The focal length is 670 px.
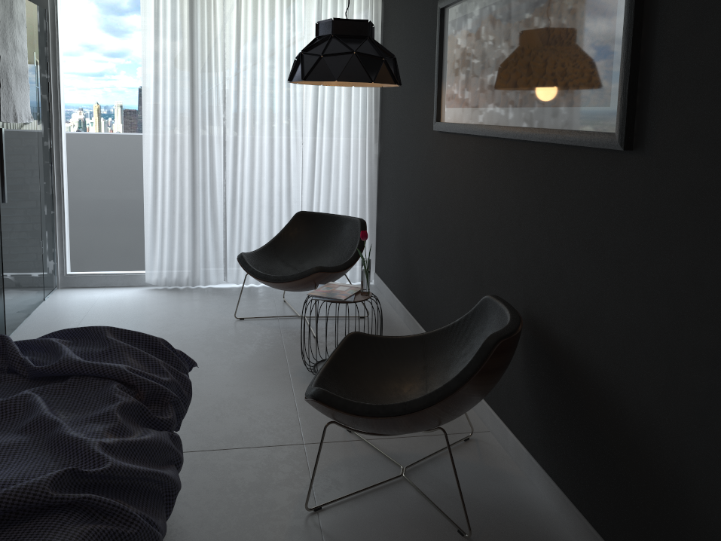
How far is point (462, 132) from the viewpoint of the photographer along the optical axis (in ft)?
10.8

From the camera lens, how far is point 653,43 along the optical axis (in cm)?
181

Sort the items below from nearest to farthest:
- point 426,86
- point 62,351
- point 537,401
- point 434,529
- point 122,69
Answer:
1. point 62,351
2. point 434,529
3. point 537,401
4. point 426,86
5. point 122,69

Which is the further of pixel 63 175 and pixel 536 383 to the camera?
pixel 63 175

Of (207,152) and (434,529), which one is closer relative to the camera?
(434,529)

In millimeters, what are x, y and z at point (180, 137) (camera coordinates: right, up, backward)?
(-1393, 1028, -5093)

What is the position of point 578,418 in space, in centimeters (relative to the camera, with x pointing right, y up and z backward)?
(75, -50, -232)

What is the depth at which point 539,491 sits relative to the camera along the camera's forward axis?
263 centimetres

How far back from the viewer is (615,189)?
203 cm

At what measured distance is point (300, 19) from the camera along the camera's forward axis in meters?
5.02

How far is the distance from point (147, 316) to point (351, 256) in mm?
1464

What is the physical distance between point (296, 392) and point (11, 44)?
2752 millimetres

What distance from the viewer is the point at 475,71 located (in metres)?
3.15

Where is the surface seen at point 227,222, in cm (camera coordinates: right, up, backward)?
(-107, 38, -532)

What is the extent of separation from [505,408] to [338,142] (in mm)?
2972

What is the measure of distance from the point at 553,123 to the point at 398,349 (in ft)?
3.85

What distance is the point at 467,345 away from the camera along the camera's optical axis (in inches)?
110

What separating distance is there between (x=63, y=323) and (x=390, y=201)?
2408 mm

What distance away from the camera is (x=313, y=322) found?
15.0 ft

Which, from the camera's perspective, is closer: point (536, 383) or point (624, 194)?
point (624, 194)

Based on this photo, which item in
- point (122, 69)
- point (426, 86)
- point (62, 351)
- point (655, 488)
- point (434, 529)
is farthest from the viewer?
point (122, 69)

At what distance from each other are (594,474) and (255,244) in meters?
3.67

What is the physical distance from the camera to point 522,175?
2692 millimetres
